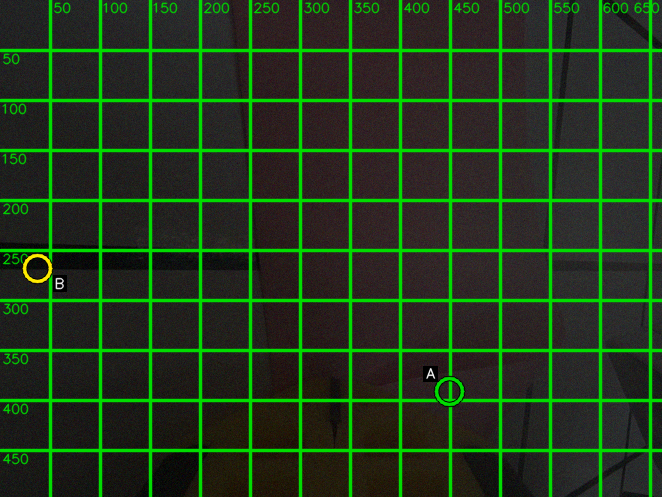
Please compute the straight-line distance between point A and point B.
10.8 cm
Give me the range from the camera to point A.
12.2 cm
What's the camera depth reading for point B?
6.3 cm
